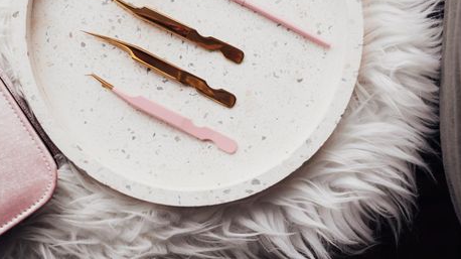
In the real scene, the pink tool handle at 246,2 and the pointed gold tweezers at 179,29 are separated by 2.0 inches, point to point.
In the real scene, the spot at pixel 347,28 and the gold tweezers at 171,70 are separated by 5.1 inches, point to point.
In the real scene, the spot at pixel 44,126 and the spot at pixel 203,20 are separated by 5.3 inches, point to point.
